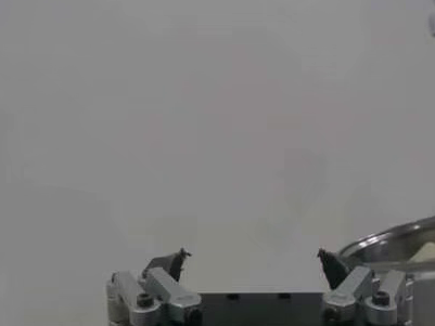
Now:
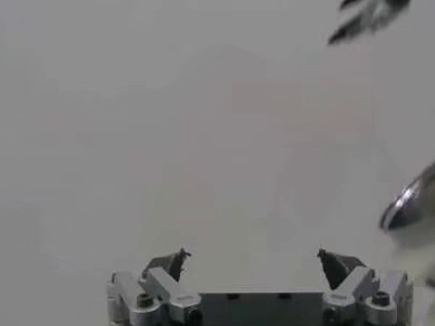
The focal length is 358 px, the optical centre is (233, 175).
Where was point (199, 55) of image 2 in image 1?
[247, 36]
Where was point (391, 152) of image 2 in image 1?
[376, 199]
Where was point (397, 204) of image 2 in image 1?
[361, 244]
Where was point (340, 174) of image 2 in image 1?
[323, 198]
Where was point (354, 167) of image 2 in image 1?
[338, 197]
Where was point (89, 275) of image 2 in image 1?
[63, 188]
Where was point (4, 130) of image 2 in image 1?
[42, 22]
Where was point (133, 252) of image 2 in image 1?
[112, 185]
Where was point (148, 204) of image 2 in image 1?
[143, 148]
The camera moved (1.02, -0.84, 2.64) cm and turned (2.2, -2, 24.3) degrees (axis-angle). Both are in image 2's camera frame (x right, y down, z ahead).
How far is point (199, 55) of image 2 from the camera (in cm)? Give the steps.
In image 1: (247, 36)
Lens distortion: small
Corrected for the turn = (247, 36) rotated by (-2.2, 2, -24.3) degrees = (204, 55)
Parallax in x = 204 - 199 = 5 px, too small to triangulate
Depth by eye ≈ 71.8 cm
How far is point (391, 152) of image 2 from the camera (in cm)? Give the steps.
In image 1: (376, 199)
Lens distortion: small
Corrected for the turn = (376, 199) rotated by (-2.2, 2, -24.3) degrees = (390, 148)
Parallax in y = 148 - 152 = -4 px, too small to triangulate
Depth by eye ≈ 69.1 cm
